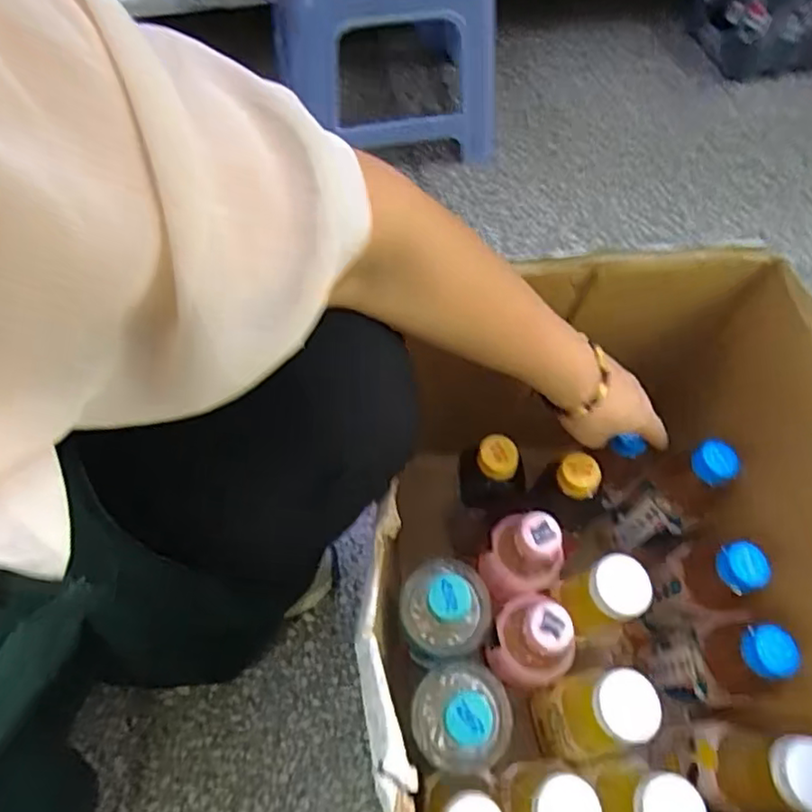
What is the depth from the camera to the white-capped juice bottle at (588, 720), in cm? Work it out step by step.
Opposite edges: (531, 713), (662, 713)
Physical size across the view ≈ 9.6 cm
Size in the image = 662 - 531 = 131 px
Focal length ≈ 630 px
Distance = focal length × physical size / size in the image = 630 × 9.6 / 131 = 46.2 cm
